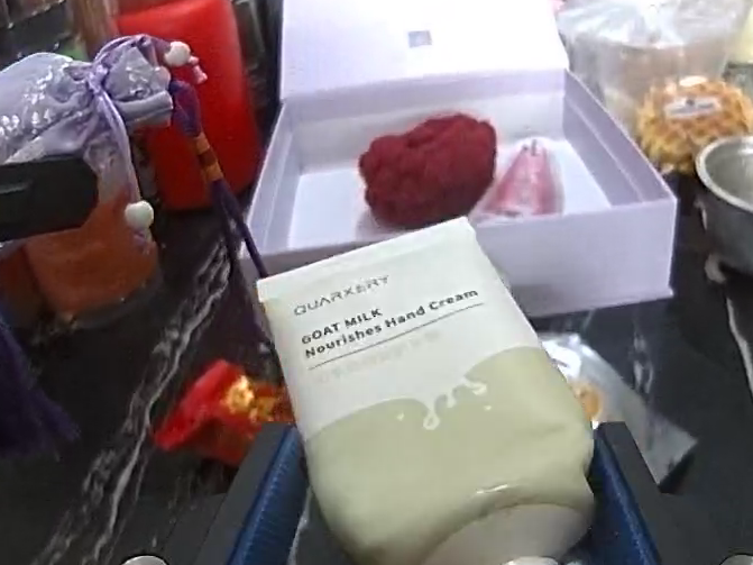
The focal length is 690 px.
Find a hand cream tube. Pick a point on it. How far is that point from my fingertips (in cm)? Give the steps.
Where the fingertips would meet: at (449, 444), depth ≈ 12.9 cm
Hand cream tube: at (426, 420), depth ≈ 11.6 cm
Forward = object depth - fingertip depth = 11.6 - 12.9 = -1.3 cm
Right of the fingertips ≈ -0.4 cm
Down from the fingertips ≈ -0.8 cm
Total distance = √(forward² + right² + down²) = √((-1.3)² + (-0.4)² + (-0.8)²) = 1.6 cm
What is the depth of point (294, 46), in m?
0.537
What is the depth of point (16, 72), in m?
0.165
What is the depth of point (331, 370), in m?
0.129
